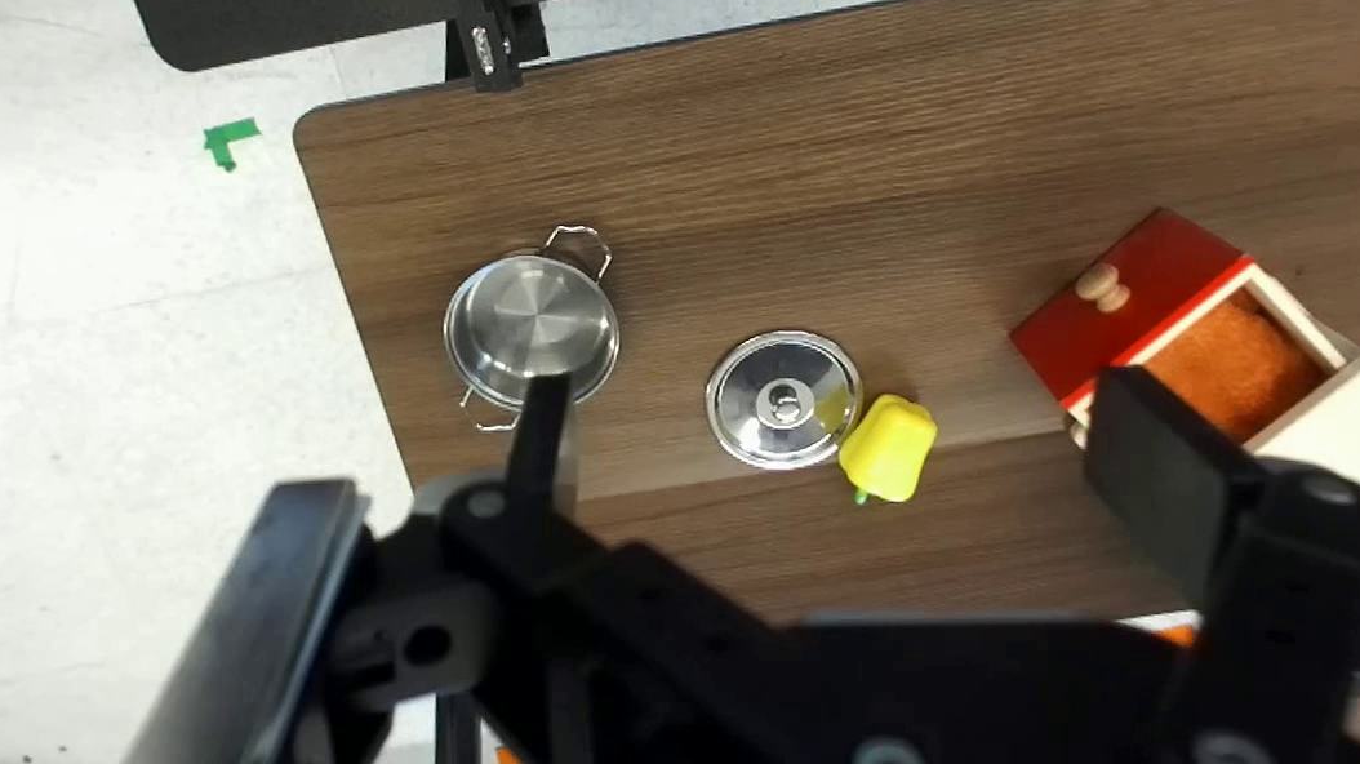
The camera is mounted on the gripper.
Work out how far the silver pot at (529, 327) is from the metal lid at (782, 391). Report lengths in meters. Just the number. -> 0.161
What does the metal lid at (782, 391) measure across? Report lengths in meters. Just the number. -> 0.096
